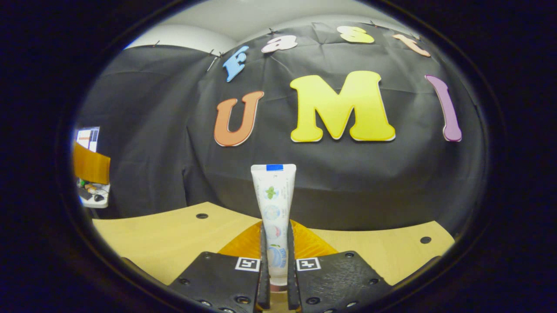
### Camera distance of the point at x=263, y=184 (centimetres)? Round it. Reply in plain English.
It's 13 cm away.

### is the camera less than 8 cm away from the upright white plastic toothpaste tube near x=274, y=204
True or false?
False

### Is it the point at x=246, y=219 or the point at x=336, y=246 that's closer to the camera? Reply in plain English.
Closer: the point at x=336, y=246

### Can you tell how far the point at x=195, y=202 is from the camera (centimetres)? Round it. Reply in plain English.
Around 79 cm.

### How far off is the point at x=243, y=127 from whoever took this picture (centimetres)? Round it. Reply in plain English.
Its depth is about 62 cm.

### What is the distance between the point at x=246, y=219 and the upright white plastic toothpaste tube near x=274, y=204, measured point to point (centimetres)? Round it. Reply in plain English.
Roughly 43 cm.

### what depth is the point at x=190, y=224 at
(in centimetres) Round it. Reply in plain English.
It's 36 cm away.

